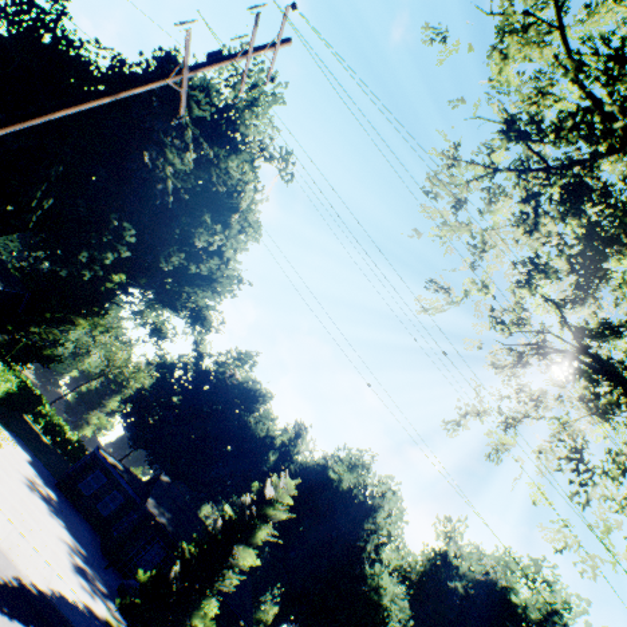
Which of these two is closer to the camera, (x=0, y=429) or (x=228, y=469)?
(x=0, y=429)

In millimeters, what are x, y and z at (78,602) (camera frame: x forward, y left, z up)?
(16419, 8579, -10619)

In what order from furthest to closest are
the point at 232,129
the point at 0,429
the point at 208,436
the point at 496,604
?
the point at 496,604 → the point at 208,436 → the point at 232,129 → the point at 0,429

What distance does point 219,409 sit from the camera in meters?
56.2

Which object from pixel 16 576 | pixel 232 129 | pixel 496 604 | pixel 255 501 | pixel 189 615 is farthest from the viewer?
pixel 496 604

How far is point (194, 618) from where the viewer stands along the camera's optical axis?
1828 cm

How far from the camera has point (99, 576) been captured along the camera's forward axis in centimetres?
2272

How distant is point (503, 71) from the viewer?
12.9m

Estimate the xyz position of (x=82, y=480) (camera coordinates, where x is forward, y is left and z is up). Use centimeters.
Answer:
(3285, 1688, -1228)

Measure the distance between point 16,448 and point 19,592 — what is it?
813 inches

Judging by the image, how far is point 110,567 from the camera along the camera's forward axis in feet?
88.9

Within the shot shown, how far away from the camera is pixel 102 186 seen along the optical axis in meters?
34.1

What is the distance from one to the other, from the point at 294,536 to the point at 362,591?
7.46 metres

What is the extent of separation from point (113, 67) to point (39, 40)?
454 centimetres

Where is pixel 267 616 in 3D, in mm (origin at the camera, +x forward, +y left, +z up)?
(65081, 6745, -45616)

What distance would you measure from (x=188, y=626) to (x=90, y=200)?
29.3m

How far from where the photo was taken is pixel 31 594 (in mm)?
13231

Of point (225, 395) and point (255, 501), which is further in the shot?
point (225, 395)

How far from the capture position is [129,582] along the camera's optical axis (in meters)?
22.7

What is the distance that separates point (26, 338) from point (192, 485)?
28480 mm

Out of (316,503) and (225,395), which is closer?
(316,503)

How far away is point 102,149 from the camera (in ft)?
110

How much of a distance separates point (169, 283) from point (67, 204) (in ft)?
54.1
